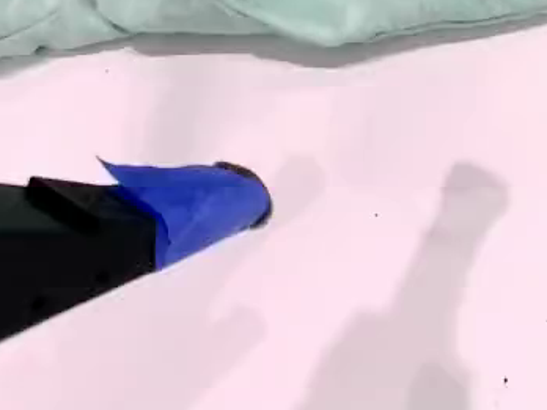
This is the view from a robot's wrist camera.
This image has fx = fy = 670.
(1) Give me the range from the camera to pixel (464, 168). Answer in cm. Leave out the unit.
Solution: 16.3
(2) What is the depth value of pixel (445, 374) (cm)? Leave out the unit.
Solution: 15.4
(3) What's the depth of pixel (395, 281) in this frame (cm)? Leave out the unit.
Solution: 16.7
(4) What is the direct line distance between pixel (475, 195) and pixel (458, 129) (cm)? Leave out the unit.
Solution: 2.0
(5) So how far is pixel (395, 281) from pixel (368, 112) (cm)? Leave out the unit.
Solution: 5.2
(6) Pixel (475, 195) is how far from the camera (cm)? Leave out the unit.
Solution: 16.0
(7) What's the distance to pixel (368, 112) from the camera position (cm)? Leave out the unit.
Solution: 18.3
